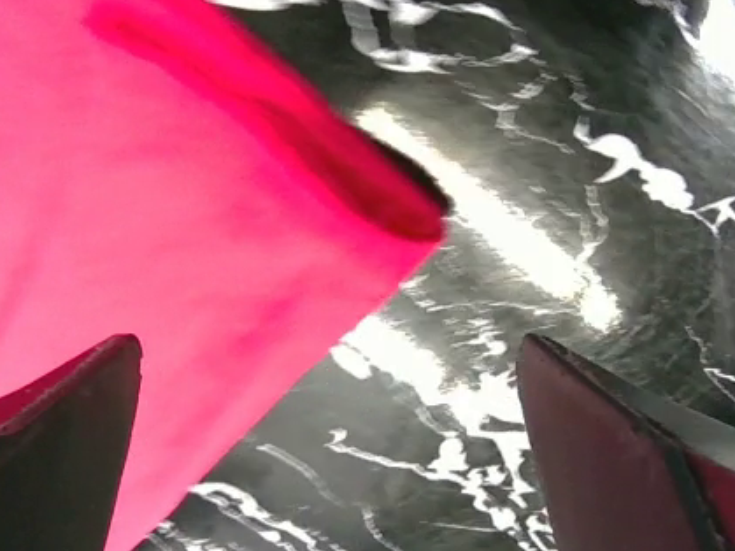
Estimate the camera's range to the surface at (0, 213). 24.8 centimeters.
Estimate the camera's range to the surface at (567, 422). 12.1 centimeters.
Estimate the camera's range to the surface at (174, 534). 34.2 centimeters.
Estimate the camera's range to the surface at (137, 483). 29.8 centimeters.
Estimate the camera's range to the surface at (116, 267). 24.7 centimeters.
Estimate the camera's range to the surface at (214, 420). 26.7 centimeters.
